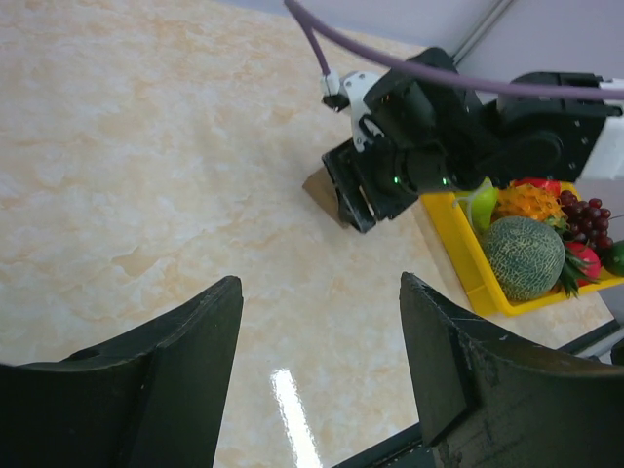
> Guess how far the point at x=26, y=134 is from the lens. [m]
0.393 m
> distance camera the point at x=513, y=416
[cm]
6.1 cm
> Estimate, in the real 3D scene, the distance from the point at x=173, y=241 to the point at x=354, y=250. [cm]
22.8 cm
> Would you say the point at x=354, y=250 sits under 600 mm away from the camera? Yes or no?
yes
